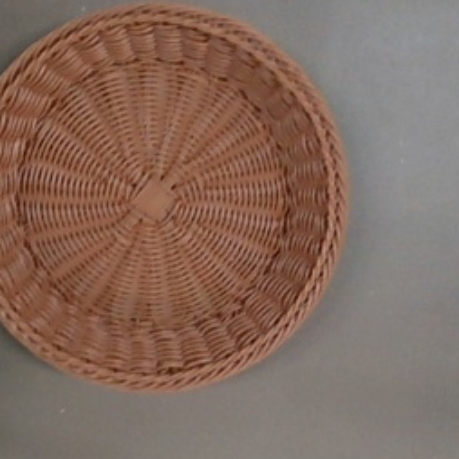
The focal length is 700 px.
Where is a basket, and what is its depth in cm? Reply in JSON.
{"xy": [154, 199], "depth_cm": 55.8}
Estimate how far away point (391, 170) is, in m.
0.58
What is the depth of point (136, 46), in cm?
52.6
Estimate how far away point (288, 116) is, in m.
0.53
